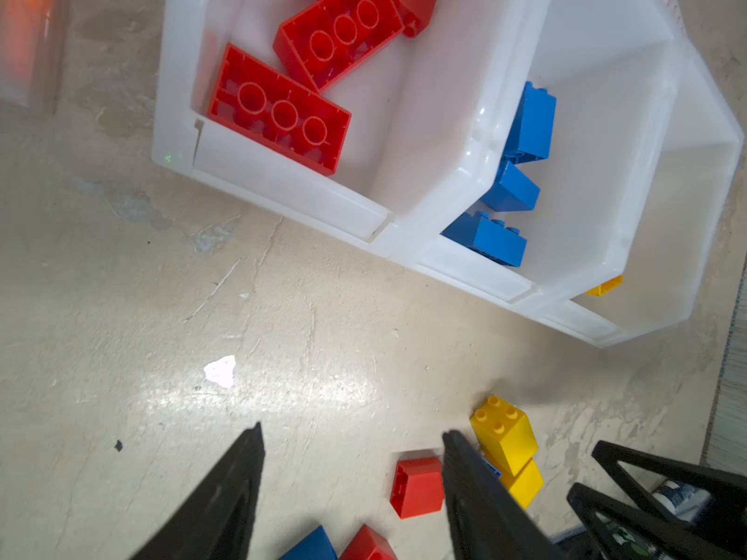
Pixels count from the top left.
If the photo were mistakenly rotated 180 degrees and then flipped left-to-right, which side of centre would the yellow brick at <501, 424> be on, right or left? right
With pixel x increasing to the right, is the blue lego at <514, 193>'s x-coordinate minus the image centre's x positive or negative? positive
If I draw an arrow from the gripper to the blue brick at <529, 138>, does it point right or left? right
